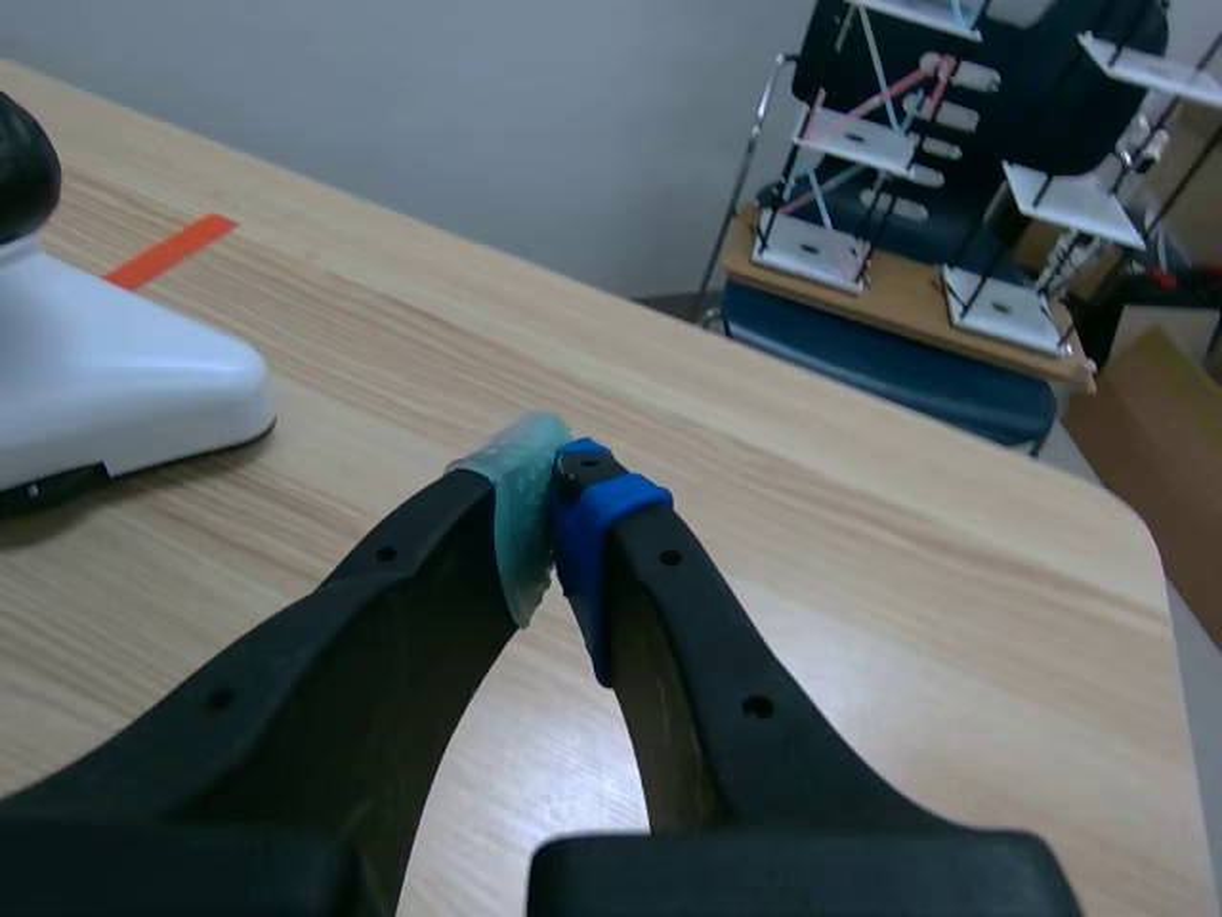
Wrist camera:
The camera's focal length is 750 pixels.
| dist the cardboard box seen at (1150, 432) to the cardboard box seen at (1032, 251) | 20.7 inches |
